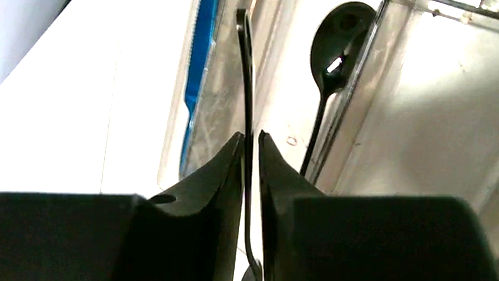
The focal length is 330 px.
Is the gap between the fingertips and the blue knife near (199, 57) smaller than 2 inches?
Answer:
nope
